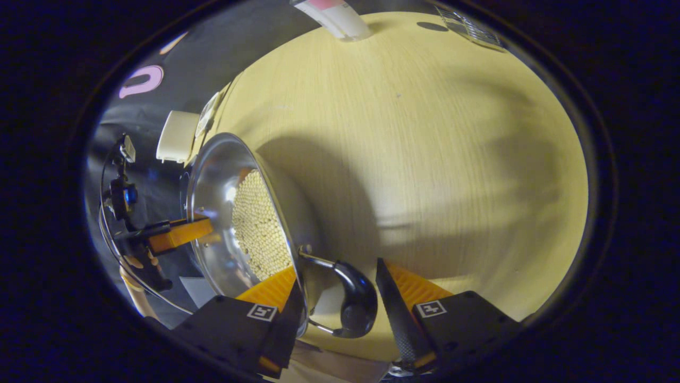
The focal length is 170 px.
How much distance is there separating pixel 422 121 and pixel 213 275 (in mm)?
406

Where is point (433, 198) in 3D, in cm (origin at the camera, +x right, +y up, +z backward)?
(7.4, -0.2, -12.2)

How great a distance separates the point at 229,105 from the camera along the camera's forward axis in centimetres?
31.6

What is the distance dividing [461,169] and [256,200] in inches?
9.32

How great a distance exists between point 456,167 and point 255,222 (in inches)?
9.68

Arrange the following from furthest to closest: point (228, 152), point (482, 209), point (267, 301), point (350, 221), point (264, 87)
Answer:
point (264, 87)
point (228, 152)
point (350, 221)
point (482, 209)
point (267, 301)

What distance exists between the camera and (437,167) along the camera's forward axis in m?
0.12

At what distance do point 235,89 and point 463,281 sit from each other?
61.8cm

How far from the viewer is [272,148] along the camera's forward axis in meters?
0.21

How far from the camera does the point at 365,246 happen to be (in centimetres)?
14.8

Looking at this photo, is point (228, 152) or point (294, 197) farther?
point (228, 152)

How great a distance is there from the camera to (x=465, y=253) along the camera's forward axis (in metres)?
0.11

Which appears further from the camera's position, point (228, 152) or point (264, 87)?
point (264, 87)

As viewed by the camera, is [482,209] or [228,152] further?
[228,152]

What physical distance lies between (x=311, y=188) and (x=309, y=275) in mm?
99

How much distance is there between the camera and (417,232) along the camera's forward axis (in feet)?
0.42

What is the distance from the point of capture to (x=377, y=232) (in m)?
0.14

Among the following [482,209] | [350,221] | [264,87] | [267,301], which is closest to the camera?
[267,301]

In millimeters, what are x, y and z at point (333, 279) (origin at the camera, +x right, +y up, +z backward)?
(-7, -97, -157)

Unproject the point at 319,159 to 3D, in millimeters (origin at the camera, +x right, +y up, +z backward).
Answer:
(-22, 43, -173)

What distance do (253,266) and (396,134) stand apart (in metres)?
0.29

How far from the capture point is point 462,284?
10.2 centimetres

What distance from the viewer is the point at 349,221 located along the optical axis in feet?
0.51
